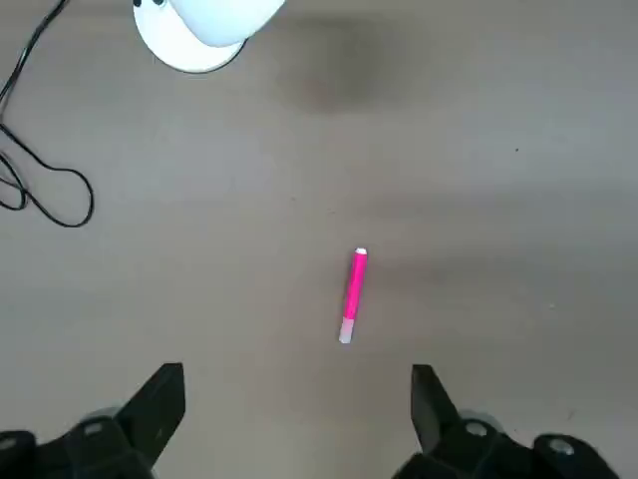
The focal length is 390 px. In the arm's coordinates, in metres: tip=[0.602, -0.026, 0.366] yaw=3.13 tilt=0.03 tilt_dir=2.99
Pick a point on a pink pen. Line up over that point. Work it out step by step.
Pink pen: at (351, 295)
Going straight down, the gripper lands at: (311, 247)
Error right in the picture ~ 0.053 m
Error up in the picture ~ -0.065 m
Picture right, in the arm's axes = (cos(yaw), sin(yaw)) = (cos(3.13), sin(3.13)) = (-1.000, 0.012)
Picture up, in the arm's axes = (-sin(yaw), cos(yaw)) = (-0.012, -1.000)
Move = error right * picture right + error up * picture up = 0.053 * (-1.000, 0.012) + (-0.065) * (-0.012, -1.000) = (-0.052, 0.066) m
New position = tip + move = (0.602, -0.026) + (-0.052, 0.066) = (0.550, 0.040) m
Length of the move = sqrt((-0.052)**2 + 0.066**2) = 0.084 m
Lined up already (within 0.02 m)? 0.084 >= 0.02, so no
